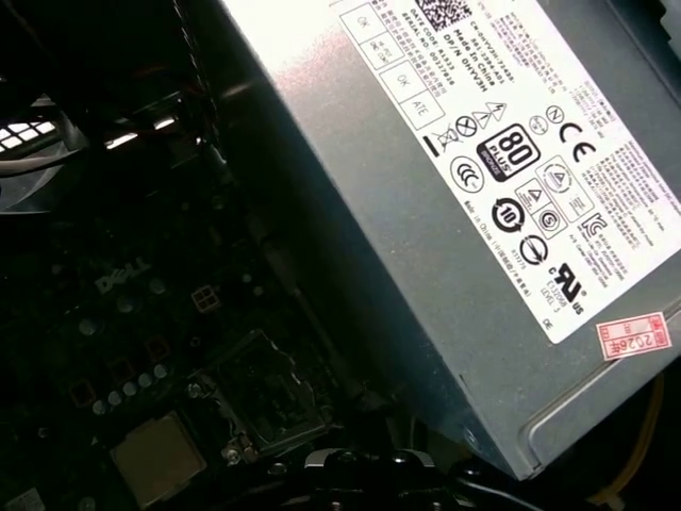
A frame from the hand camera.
Give the depth of the power supply box at (426, 212) relative to the camera. Use a full sentence. In camera coordinates, the power supply box at (426, 212) has a depth of 7.9 centimetres.
What's the depth to pixel (304, 384)? Use a full sentence. The range from the camera to pixel (304, 384) is 20.7 centimetres.
Give me the depth of pixel (485, 124). Use a full sentence. The estimated depth of pixel (485, 124) from the camera is 8.4 centimetres.
How distant is the power supply box at (426, 212) from pixel (295, 50)? Use a full sentence. Between pixel (295, 50) and the power supply box at (426, 212), the distance is 4.0 centimetres.
Distance of pixel (209, 353) relative to pixel (485, 124)? Use a full sentence. Taking depth into account, pixel (485, 124) and pixel (209, 353) are 16.6 centimetres apart.
Looking at this photo, is pixel (209, 353) or pixel (399, 332) farther from where the picture was taken? Use a full sentence. Checking pixel (209, 353) against pixel (399, 332), the farther from the camera turns out to be pixel (209, 353).
